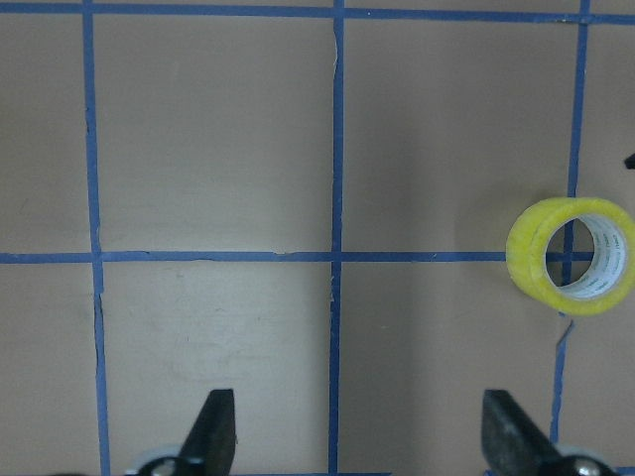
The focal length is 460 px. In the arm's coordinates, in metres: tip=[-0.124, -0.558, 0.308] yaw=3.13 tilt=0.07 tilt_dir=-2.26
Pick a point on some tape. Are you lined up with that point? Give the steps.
Tape: at (526, 256)
Going straight down, the gripper lands at: (321, 277)
Offset right in the picture ≈ 0.195 m
Offset up in the picture ≈ 0.021 m
Picture right, in the arm's axes = (cos(yaw), sin(yaw)) = (cos(3.13), sin(3.13)) = (-1.000, 0.012)
Picture up, in the arm's axes = (-sin(yaw), cos(yaw)) = (-0.012, -1.000)
Move = offset right × picture right + offset up × picture up = 0.195 × (-1.000, 0.012) + 0.021 × (-0.012, -1.000) = (-0.195, -0.019) m
Target = tip + move = (-0.124, -0.558) + (-0.195, -0.019) = (-0.319, -0.577) m
Distance to move = √((-0.195)² + (-0.019)²) = 0.196 m
Lined up (within 0.02 m)? 0.196 ≥ 0.02, so no
